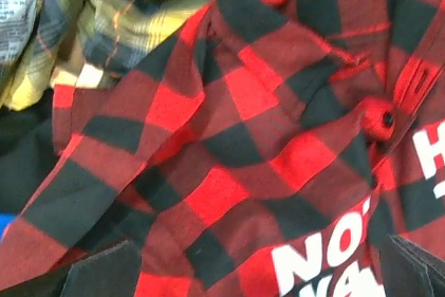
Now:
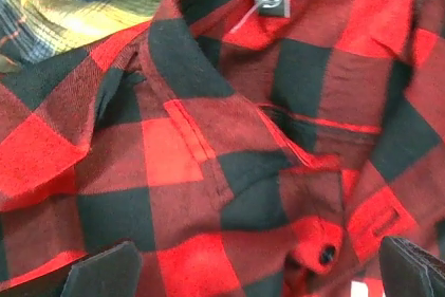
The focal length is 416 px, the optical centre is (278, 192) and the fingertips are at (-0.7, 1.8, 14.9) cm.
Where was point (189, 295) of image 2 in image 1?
[302, 176]
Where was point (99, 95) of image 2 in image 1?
[196, 59]
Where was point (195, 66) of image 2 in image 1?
[257, 10]
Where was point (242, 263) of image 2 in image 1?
[332, 142]
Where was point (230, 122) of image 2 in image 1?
[288, 48]
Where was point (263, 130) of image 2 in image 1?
[313, 44]
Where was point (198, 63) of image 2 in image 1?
[259, 7]
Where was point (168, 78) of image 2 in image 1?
[240, 29]
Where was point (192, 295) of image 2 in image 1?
[305, 176]
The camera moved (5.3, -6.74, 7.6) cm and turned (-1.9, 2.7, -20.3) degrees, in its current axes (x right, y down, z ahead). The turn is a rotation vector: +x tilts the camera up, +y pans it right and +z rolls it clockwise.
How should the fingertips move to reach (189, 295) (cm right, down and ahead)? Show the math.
In image 1: (302, 176)
Lens distortion: small
Without the rotation = (302, 176) rotated by (1.9, -2.7, 20.3) degrees = (289, 168)
Disparity in y = 168 - 295 = -127 px
Pixels from centre = 168 - 192 = -24 px
Depth = (focal length × move down - pixels from centre × move ahead) / disparity = (416 × (-6.74) - (-24) × 7.6) / (-127) = (-2803.84 - (-182.4)) / (-127) = -2621.44 / (-127) = 20.6 cm
Right of the camera = (x - centre x) × depth / focal length = (189 - 278) × 20.6 / 416 = -4.4 cm
Down from the camera = (y - centre y) × depth / focal length = (295 - 192) × 20.6 / 416 = 5.1 cm
Offset = (right, down, depth) - fingertips = (-4.4, 5.1, 20.6) - (-0.7, 1.8, 14.9) = (-3.7, 3.3, 5.7) cm
Between the fingers? no
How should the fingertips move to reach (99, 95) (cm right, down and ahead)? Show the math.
In image 1: (196, 59)
Lens distortion: small
Without the rotation = (196, 59) rotated by (1.9, -2.7, 20.3) degrees = (230, 19)
Disparity in x = 230 - 99 = 131 px
Pixels from centre = 230 - 278 = -48 px
Depth = (focal length × move right - pixels from centre × move ahead) / disparity = (416 × 5.3 - (-48) × 7.6) / 131 = (2204.8 - (-364.8)) / 131 = 2569.6 / 131 = 19.6 cm
Right of the camera = (x - centre x) × depth / focal length = (99 - 278) × 19.6 / 416 = -8.4 cm
Down from the camera = (y - centre y) × depth / focal length = (95 - 192) × 19.6 / 416 = -4.6 cm
Offset = (right, down, depth) - fingertips = (-8.4, -4.6, 19.6) - (-0.7, 1.8, 14.9) = (-7.7, -6.4, 4.7) cm
Between the fingers? no
